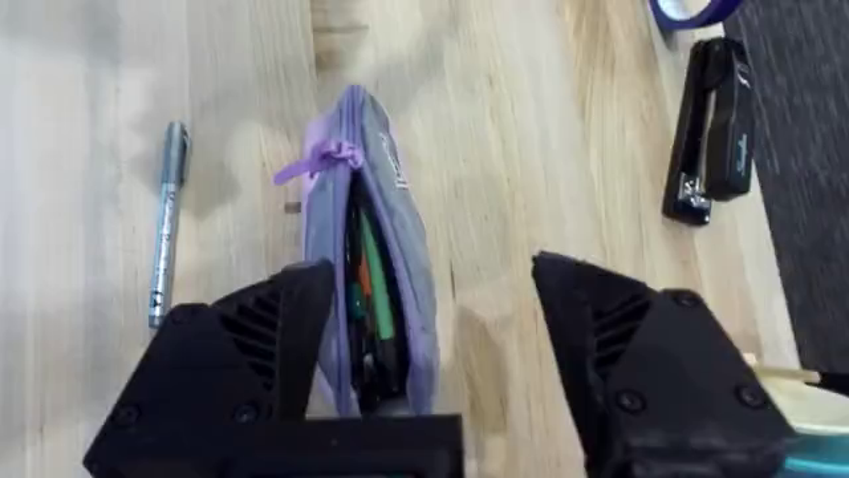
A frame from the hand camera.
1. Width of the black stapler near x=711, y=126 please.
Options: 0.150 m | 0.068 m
0.068 m
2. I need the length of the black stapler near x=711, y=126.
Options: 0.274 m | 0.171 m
0.171 m
